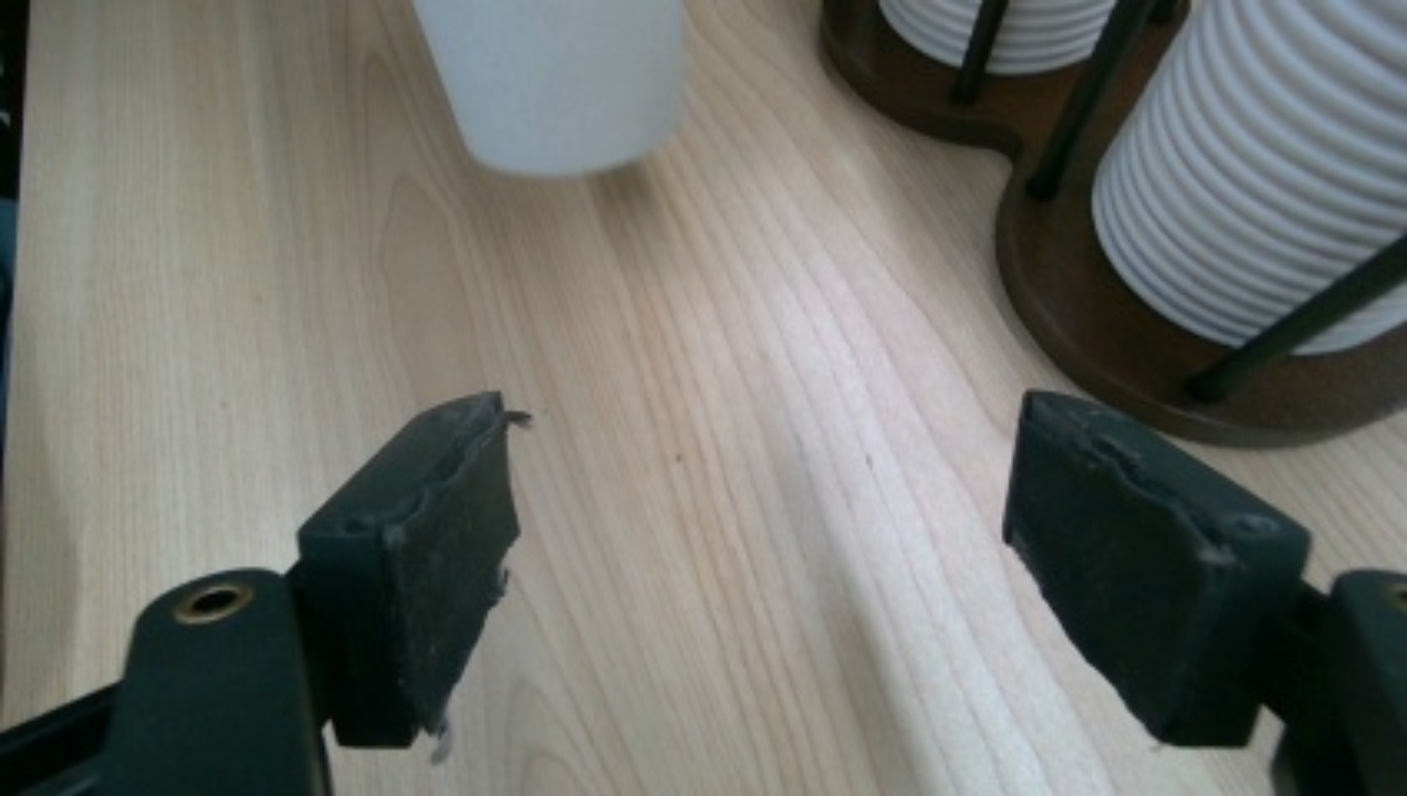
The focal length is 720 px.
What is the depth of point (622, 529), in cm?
17.5
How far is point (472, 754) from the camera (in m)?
0.158
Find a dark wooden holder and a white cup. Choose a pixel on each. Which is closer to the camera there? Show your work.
Dark wooden holder: at (1126, 353), depth ≈ 16.9 cm
White cup: at (559, 67), depth ≈ 14.7 cm
Depths: 14.7 < 16.9
Closer to the camera: white cup
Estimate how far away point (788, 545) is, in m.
0.170
